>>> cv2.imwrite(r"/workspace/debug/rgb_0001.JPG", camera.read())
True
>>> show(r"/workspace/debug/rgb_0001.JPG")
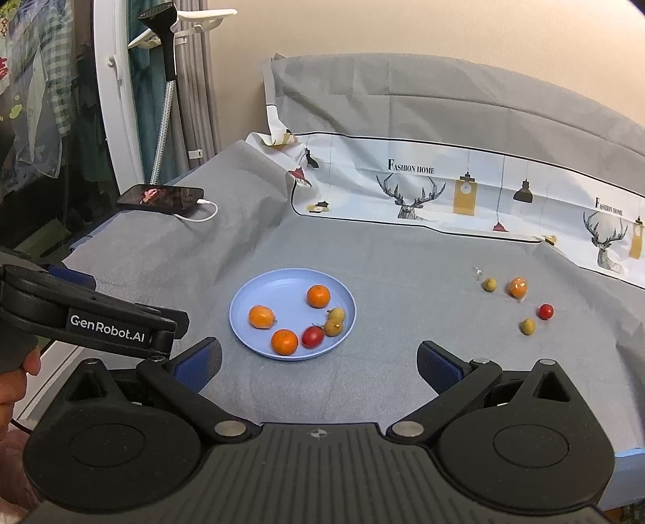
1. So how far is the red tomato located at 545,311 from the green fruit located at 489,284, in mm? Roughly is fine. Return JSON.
{"estimate_mm": 130}
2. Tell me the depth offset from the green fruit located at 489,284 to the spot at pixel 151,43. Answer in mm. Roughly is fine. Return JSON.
{"estimate_mm": 117}
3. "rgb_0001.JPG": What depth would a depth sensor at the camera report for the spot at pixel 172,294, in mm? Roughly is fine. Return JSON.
{"estimate_mm": 411}
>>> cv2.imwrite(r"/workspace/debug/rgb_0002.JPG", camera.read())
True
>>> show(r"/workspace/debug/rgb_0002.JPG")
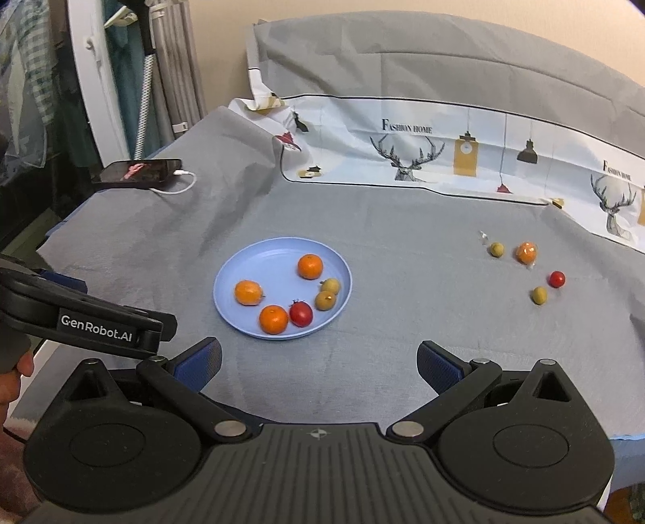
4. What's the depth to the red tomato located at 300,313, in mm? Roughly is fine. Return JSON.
{"estimate_mm": 383}
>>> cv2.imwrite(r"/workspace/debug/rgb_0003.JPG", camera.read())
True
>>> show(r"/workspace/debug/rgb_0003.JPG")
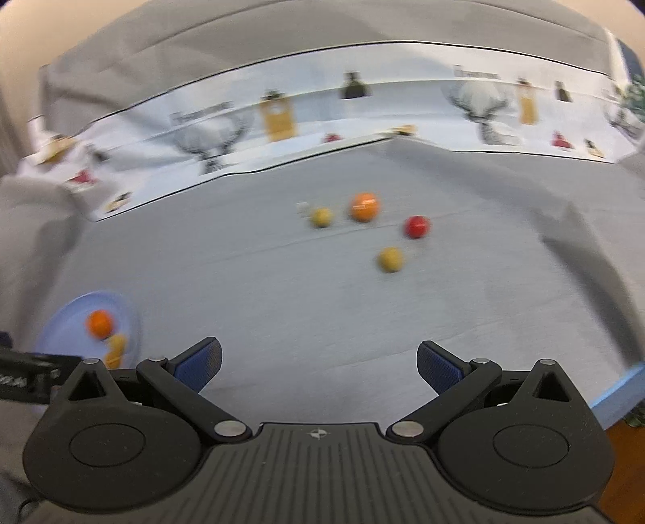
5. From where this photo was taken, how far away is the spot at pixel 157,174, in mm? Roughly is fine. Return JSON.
{"estimate_mm": 585}
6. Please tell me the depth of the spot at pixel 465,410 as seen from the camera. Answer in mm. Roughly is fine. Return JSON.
{"estimate_mm": 64}
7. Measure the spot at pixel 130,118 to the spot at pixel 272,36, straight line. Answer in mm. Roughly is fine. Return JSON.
{"estimate_mm": 352}
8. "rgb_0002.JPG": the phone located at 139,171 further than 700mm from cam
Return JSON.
{"estimate": false}
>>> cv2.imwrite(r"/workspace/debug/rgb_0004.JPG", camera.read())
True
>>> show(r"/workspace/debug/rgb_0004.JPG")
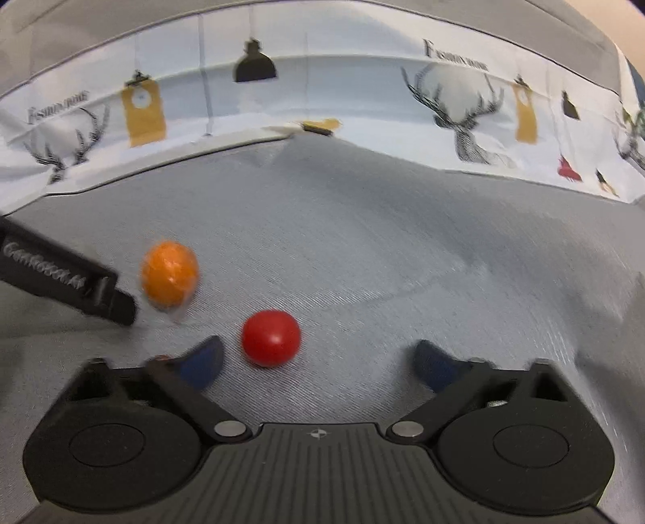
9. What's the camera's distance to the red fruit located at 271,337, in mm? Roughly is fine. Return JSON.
{"estimate_mm": 134}
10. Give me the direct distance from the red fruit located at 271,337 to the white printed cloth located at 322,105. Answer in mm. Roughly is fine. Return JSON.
{"estimate_mm": 347}
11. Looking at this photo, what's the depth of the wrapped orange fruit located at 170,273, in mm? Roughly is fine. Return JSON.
{"estimate_mm": 153}
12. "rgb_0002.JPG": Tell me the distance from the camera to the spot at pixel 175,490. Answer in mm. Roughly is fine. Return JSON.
{"estimate_mm": 36}
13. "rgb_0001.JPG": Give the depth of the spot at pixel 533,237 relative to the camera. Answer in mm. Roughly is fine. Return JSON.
{"estimate_mm": 611}
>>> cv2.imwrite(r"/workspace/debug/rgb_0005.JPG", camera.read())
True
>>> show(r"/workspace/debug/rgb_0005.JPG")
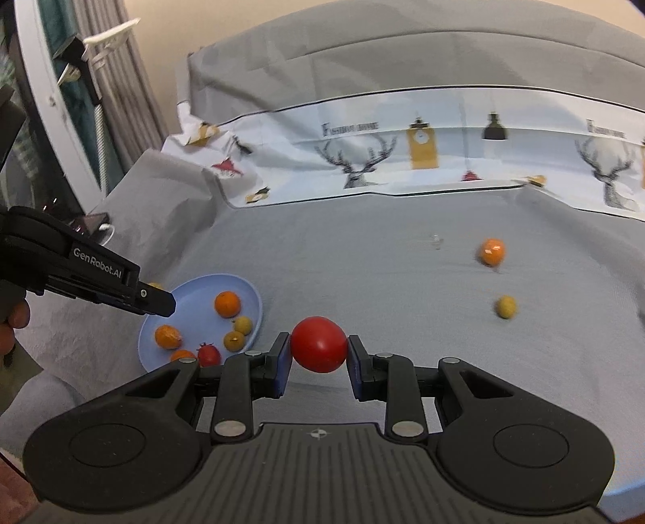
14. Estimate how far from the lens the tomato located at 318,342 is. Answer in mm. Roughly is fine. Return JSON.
{"estimate_mm": 128}
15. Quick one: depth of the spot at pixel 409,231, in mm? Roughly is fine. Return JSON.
{"estimate_mm": 486}
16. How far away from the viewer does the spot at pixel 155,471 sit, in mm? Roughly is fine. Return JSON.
{"estimate_mm": 39}
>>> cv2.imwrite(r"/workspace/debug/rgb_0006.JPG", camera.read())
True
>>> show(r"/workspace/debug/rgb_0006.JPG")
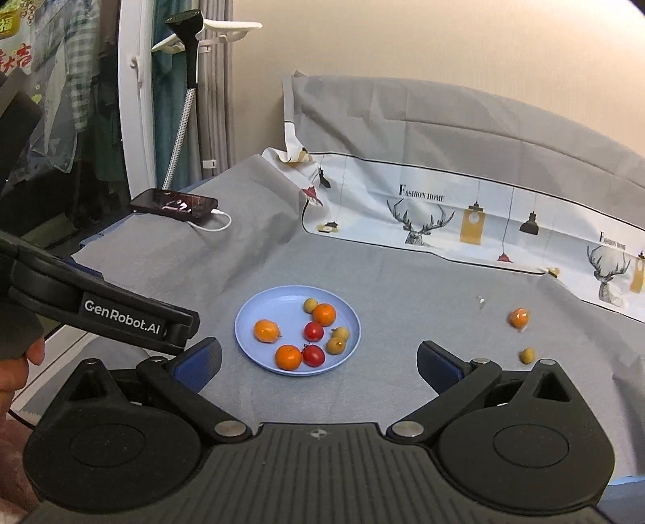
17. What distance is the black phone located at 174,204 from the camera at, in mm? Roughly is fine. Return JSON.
{"estimate_mm": 476}
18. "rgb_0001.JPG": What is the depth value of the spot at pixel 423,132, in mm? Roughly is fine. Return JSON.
{"estimate_mm": 693}
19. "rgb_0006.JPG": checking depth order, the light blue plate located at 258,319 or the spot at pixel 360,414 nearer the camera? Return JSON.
{"estimate": "spot at pixel 360,414"}
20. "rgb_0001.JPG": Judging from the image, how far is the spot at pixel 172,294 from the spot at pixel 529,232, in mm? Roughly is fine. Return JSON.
{"estimate_mm": 816}
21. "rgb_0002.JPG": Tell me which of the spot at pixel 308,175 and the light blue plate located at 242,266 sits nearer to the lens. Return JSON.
{"estimate": "light blue plate located at 242,266"}
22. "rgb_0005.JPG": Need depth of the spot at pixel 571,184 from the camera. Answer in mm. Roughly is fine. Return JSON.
{"estimate_mm": 462}
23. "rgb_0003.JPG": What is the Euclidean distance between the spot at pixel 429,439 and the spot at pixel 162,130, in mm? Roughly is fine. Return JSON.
{"estimate_mm": 700}
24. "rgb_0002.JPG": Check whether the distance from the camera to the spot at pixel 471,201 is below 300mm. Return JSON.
{"estimate": false}
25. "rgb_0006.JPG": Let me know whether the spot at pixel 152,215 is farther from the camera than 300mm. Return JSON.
{"estimate": true}
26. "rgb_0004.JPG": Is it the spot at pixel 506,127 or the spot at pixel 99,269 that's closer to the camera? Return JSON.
{"estimate": "spot at pixel 99,269"}
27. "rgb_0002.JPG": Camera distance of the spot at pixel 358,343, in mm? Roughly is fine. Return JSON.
{"estimate_mm": 376}
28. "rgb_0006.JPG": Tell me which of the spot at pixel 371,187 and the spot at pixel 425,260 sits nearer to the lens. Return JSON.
{"estimate": "spot at pixel 425,260"}
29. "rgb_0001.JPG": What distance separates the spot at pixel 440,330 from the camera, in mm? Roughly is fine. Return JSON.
{"estimate_mm": 456}
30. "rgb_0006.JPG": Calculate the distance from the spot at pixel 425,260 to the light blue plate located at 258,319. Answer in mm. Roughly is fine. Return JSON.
{"estimate_mm": 418}
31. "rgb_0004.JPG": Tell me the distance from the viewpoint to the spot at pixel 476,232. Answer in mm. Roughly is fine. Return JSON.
{"estimate_mm": 200}
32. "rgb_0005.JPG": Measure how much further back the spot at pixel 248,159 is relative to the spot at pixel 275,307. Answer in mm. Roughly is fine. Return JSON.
{"estimate_mm": 288}
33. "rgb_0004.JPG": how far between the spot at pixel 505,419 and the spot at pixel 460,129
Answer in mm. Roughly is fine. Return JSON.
{"estimate_mm": 446}
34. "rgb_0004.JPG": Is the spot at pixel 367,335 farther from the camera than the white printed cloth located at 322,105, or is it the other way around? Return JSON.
{"estimate": "white printed cloth located at 322,105"}
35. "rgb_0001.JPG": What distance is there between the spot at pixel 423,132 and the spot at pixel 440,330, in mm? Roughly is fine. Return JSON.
{"estimate_mm": 520}
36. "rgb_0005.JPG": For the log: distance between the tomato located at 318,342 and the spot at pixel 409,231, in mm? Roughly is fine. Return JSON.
{"estimate_mm": 400}
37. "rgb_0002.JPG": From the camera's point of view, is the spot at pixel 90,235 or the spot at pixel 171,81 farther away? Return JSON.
{"estimate": "spot at pixel 171,81"}
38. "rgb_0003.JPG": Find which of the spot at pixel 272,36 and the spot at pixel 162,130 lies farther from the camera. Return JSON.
{"estimate": "spot at pixel 162,130"}
